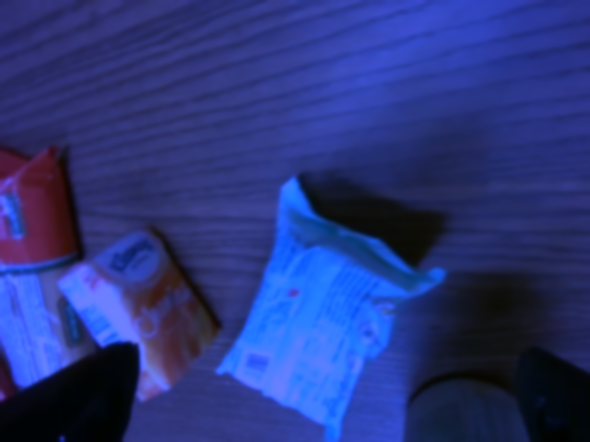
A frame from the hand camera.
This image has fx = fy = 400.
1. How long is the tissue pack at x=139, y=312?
approx. 0.07 metres
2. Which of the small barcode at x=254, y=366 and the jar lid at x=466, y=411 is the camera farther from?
the small barcode
